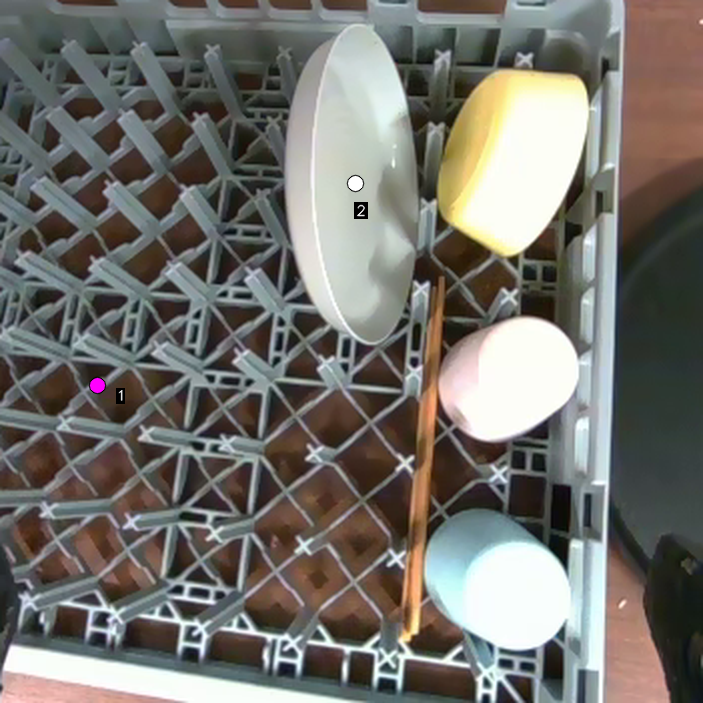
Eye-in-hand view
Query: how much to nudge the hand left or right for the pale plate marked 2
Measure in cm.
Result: For the fingers to line up with the pale plate marked 2, the hand should shift 1.3 centimetres right.
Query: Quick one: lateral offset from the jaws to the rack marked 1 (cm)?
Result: The side offset from the fingertips to the rack marked 1 works out to 17.9 centimetres left.
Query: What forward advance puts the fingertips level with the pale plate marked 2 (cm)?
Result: The approach depth from the fingertips to the pale plate marked 2 is about 36.0 centimetres.
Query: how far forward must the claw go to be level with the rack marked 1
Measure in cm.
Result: Depth-wise, along the approach, the rack marked 1 lies in front of the fingers by 35.2 centimetres.
